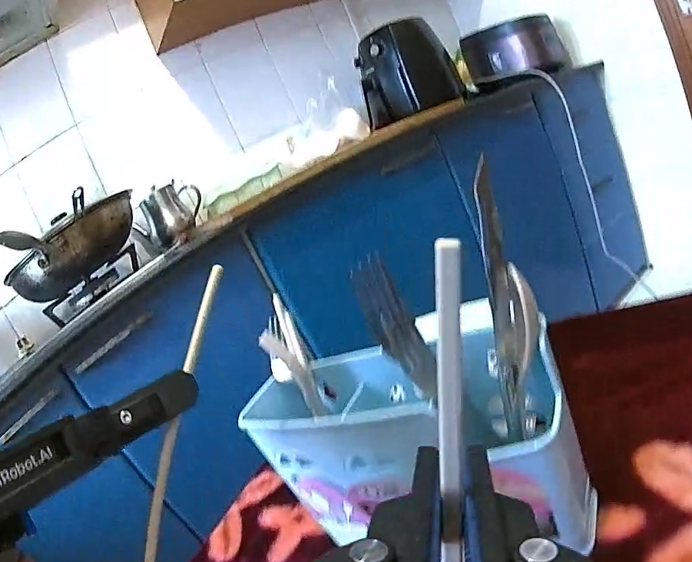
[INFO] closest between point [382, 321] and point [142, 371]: Point [382, 321].
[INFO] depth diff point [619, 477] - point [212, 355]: -51.3 cm.
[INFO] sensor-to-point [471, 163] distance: 103.1 cm.
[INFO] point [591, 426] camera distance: 30.9 cm.
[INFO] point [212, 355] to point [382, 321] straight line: 58.1 cm.
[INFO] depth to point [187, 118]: 121.2 cm.
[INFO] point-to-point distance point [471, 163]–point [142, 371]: 80.5 cm.
